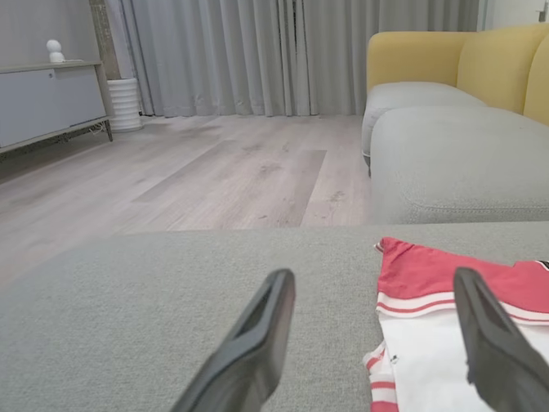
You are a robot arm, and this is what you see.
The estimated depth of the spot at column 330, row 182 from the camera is 185.2 cm.
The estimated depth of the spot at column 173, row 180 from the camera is 202.9 cm.
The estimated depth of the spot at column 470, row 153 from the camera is 77.1 cm.
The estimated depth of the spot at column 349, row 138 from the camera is 274.4 cm.
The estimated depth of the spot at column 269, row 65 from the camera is 367.2 cm.
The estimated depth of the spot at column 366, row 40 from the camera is 343.4 cm.
